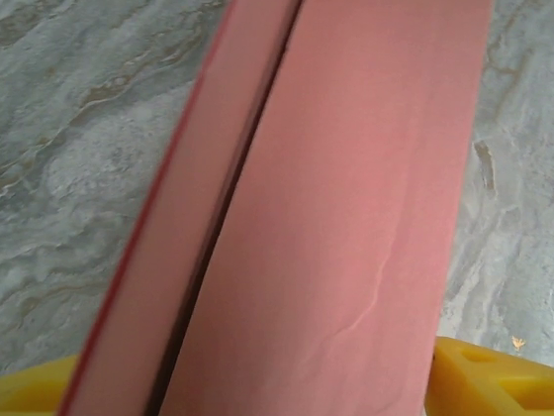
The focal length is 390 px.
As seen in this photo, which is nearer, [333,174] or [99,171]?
[333,174]

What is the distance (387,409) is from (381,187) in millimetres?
43

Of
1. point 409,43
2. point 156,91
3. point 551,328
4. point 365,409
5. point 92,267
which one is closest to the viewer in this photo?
point 365,409

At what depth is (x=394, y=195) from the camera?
0.081 metres

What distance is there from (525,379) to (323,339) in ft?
0.121

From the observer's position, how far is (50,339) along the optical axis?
18.0 cm

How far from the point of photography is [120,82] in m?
0.226

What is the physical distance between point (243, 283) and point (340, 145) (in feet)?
0.117

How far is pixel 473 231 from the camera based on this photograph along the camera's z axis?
166mm

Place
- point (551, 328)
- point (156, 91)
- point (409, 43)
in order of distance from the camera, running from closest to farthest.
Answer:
1. point (409, 43)
2. point (551, 328)
3. point (156, 91)

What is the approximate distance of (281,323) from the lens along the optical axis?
0.243ft

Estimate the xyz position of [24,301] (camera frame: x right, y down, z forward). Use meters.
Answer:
(-0.123, 0.045, 0.189)

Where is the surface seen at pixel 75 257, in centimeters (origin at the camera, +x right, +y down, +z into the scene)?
(-9.9, 2.4, 19.3)

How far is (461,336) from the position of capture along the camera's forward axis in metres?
0.153

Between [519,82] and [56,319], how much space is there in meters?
0.250

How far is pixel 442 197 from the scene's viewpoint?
0.082 metres

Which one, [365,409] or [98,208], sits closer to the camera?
[365,409]

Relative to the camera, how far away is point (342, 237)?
0.258ft

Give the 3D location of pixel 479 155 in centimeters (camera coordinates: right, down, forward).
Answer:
(9.4, -2.4, 17.7)

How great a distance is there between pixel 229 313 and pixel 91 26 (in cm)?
24.4

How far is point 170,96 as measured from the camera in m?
0.217

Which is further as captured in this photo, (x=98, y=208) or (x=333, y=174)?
(x=98, y=208)

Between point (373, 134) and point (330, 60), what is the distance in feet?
0.066
